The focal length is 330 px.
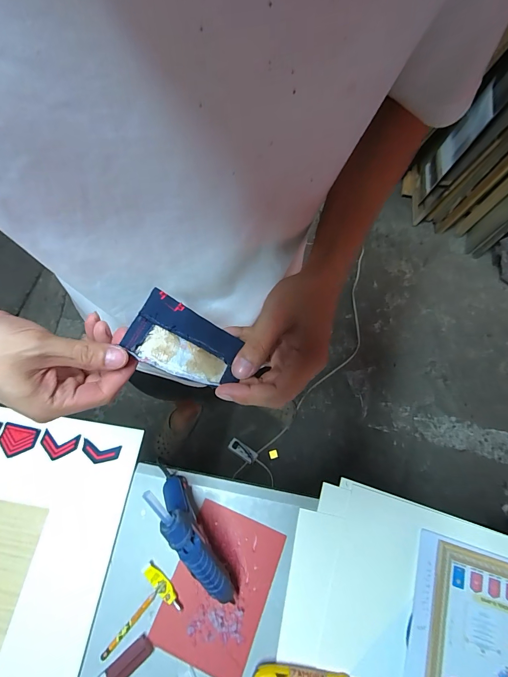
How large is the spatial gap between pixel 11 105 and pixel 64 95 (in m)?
0.03

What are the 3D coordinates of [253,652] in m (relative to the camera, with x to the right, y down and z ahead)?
(0.000, 0.435, 0.463)

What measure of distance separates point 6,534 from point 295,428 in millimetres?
924

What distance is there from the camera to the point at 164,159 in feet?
0.69

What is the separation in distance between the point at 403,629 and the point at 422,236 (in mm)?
1590

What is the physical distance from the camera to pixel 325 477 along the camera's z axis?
117.5 cm

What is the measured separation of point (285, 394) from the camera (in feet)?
0.82

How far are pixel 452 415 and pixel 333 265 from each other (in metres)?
1.26

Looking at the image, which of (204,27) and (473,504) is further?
(473,504)

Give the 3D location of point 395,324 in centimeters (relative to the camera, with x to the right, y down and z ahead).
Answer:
(60.1, -5.9, 142.4)

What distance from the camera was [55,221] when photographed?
24.6 centimetres

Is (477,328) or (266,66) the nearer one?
(266,66)

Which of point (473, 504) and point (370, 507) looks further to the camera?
point (473, 504)

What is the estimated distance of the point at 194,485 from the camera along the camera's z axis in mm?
546

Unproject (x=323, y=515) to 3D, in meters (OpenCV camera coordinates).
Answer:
(0.110, 0.279, 0.526)

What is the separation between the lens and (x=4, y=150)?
0.633ft

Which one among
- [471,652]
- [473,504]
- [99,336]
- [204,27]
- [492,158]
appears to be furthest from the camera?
[492,158]

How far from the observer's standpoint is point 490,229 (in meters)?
1.43

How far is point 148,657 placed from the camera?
46.5cm

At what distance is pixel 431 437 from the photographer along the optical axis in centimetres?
124.9

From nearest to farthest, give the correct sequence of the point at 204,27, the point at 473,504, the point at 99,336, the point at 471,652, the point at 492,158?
the point at 204,27, the point at 99,336, the point at 471,652, the point at 473,504, the point at 492,158

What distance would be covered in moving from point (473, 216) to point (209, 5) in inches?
67.96

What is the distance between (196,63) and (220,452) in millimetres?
1227
